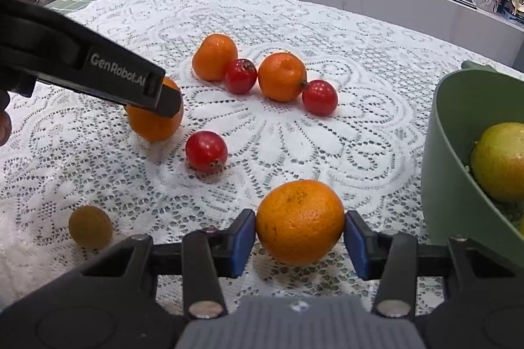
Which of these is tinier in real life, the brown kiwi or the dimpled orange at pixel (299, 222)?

brown kiwi

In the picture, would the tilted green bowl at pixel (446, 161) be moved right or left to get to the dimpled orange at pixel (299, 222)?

left

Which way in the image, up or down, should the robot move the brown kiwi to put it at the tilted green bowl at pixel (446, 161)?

up

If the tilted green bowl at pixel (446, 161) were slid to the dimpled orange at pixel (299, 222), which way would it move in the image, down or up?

down

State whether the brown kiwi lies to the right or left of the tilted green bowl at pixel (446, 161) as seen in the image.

left

